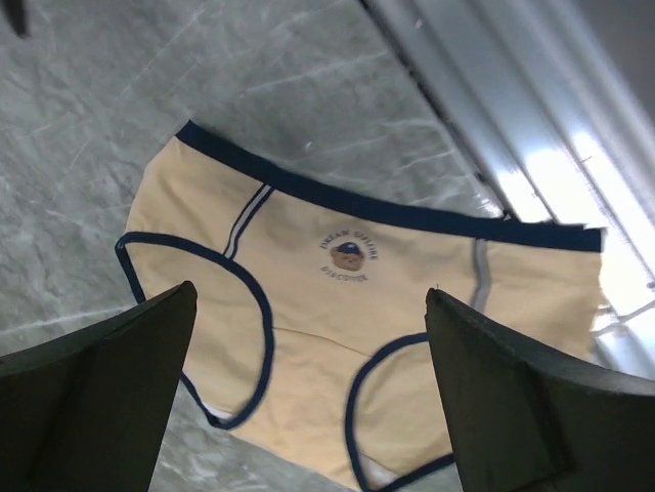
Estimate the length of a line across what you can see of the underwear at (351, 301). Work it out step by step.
Actual size ≈ 20.5 cm
Endpoints: (308, 467), (378, 199)
Apparent size = √((378 - 308)² + (467 - 199)²) = 277 px
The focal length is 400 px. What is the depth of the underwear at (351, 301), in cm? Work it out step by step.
Depth = focal length × actual size / apparent size = 400 × 20.5 / 277 = 29.6 cm
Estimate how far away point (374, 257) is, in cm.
26.9
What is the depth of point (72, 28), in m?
0.276
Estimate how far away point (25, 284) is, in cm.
31.3
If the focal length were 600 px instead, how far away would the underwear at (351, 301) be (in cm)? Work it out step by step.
Depth = focal length × actual size / apparent size = 600 × 20.5 / 277 = 44.4 cm
